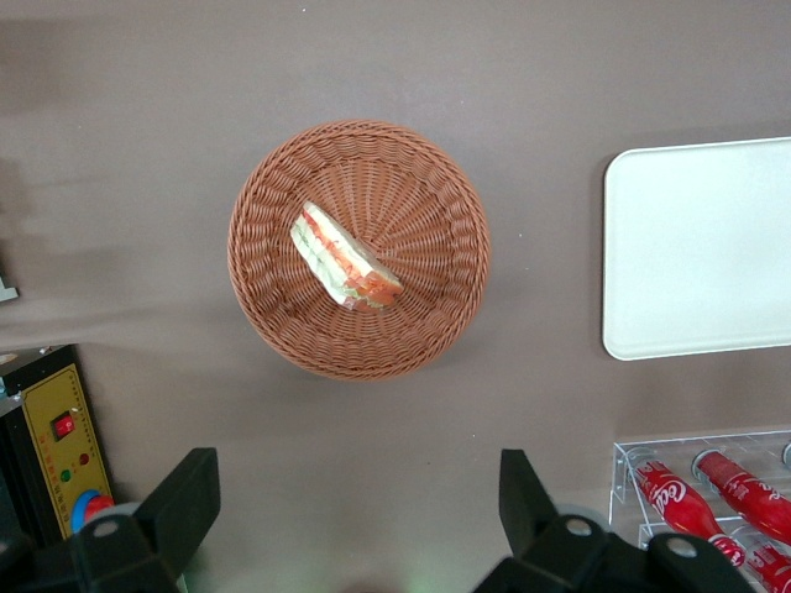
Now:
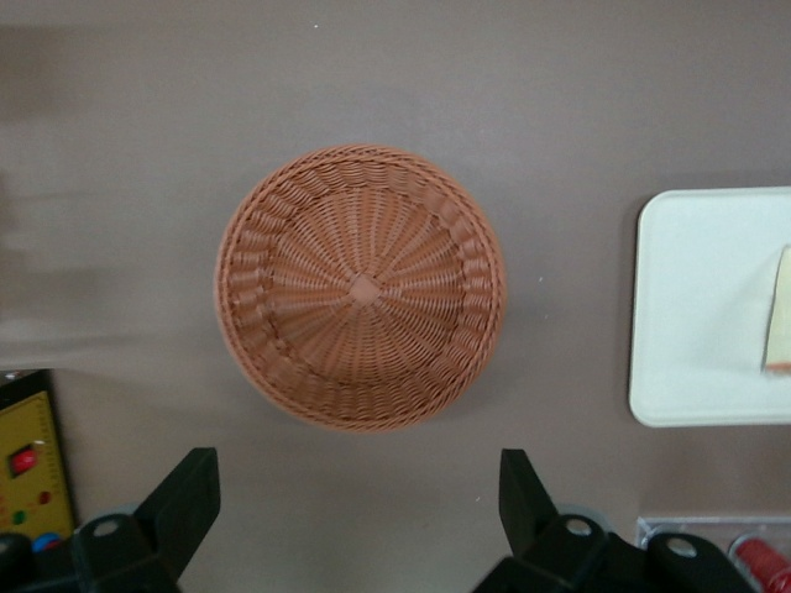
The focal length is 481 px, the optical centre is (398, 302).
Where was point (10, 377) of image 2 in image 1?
[42, 352]
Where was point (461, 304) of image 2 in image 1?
[451, 261]
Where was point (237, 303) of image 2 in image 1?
[249, 271]
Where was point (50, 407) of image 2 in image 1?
[79, 378]
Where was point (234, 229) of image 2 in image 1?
[242, 203]
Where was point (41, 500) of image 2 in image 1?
[81, 461]
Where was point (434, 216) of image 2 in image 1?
[422, 183]
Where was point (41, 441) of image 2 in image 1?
[76, 409]
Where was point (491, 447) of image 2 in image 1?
[482, 389]
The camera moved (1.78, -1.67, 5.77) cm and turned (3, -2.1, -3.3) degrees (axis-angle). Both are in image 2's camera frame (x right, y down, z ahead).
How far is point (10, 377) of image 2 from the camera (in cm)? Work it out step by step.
In image 1: (42, 352)
Lens distortion: small
Without the rotation = (42, 352) rotated by (-3, 2.1, 3.3) degrees = (64, 356)
Parallax in x = 64 - 10 = 54 px
Pixels from centre = 64 - 398 = -334 px
Depth = (focal length * move right - pixels from centre * move ahead) / parallax = (481 * 1.78 - (-334) * 5.77) / 54 = (856.18 - (-1927.18)) / 54 = 2783.36 / 54 = 51.5 cm
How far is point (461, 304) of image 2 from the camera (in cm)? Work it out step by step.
In image 1: (451, 261)
Lens distortion: small
Without the rotation = (451, 261) rotated by (-3, 2.1, 3.3) degrees = (470, 290)
Parallax in y = 290 - 304 = -14 px
Pixels from centre = 290 - 302 = -12 px
Depth = (focal length * move down - pixels from centre * move ahead) / parallax = (481 * (-1.67) - (-12) * 5.77) / (-14) = (-803.27 - (-69.24)) / (-14) = -734.03 / (-14) = 52.4 cm
